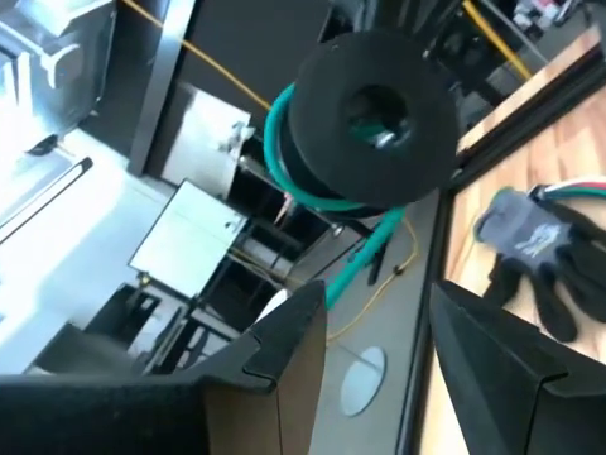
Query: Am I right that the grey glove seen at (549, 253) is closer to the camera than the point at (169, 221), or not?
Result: yes
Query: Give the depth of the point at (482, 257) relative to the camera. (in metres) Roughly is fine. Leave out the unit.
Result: 0.5
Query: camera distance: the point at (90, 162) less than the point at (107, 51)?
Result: no
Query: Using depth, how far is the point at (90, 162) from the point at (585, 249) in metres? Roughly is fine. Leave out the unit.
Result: 5.0
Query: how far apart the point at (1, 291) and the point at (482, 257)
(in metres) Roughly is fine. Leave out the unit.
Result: 4.4
